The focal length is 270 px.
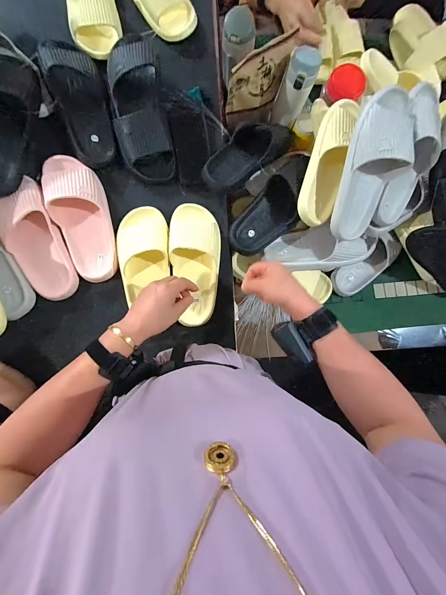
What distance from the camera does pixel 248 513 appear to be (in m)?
0.173

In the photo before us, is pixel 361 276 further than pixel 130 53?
Yes

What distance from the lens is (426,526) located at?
0.590ft

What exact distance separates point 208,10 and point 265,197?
45.9 cm

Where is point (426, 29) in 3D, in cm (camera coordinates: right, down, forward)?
(55.2, -72.4, 74.3)

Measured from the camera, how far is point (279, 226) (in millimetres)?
600

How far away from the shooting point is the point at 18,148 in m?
0.521

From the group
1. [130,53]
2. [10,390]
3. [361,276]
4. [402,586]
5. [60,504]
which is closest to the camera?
[402,586]

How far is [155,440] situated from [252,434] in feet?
0.258

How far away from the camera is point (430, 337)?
0.746m

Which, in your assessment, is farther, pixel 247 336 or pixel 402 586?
pixel 247 336

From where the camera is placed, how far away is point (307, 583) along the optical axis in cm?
14.4

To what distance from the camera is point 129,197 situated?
580 millimetres

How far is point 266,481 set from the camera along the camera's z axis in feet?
0.630

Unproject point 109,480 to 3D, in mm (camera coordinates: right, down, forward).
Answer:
(-78, 125, 188)

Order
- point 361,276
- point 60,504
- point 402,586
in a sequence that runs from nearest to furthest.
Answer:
1. point 402,586
2. point 60,504
3. point 361,276

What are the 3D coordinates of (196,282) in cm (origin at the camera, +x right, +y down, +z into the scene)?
(-5.3, -3.1, 55.8)

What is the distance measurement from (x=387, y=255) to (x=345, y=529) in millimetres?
681

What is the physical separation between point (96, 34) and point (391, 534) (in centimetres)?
92.0

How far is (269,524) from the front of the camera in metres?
0.168

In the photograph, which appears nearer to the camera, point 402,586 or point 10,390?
point 402,586

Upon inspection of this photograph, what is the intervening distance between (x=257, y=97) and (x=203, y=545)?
2.376 feet

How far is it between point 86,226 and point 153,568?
21.48 inches
